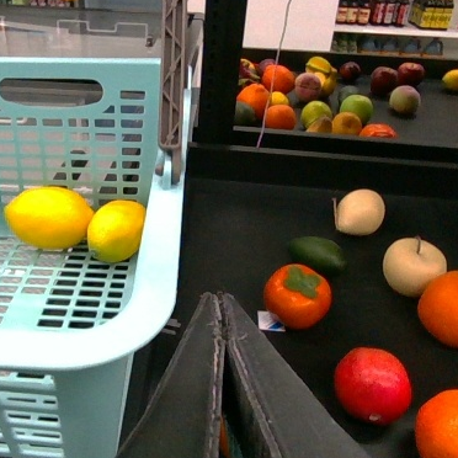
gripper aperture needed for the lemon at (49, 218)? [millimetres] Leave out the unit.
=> 78
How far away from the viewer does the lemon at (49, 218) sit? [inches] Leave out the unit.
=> 19
